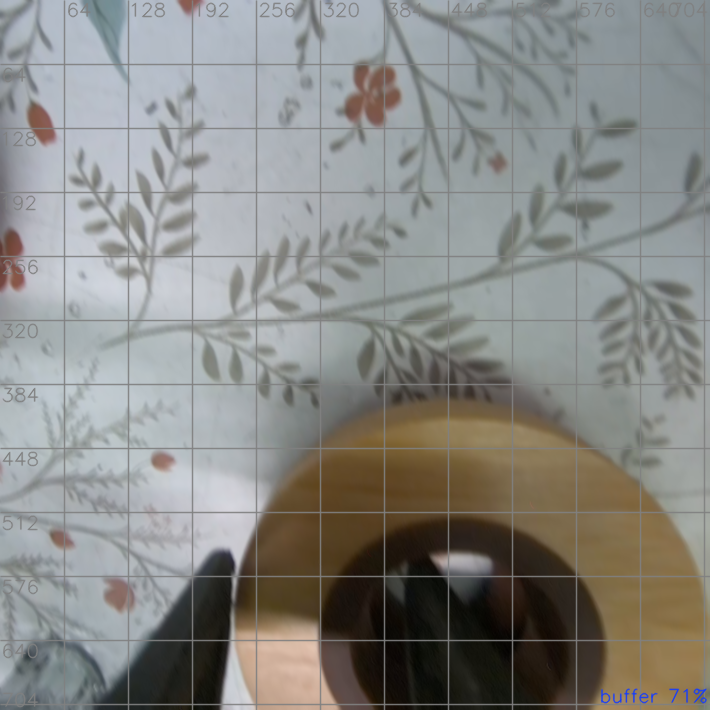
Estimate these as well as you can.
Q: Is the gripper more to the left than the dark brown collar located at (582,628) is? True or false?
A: True
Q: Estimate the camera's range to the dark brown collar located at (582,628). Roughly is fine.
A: 82 mm
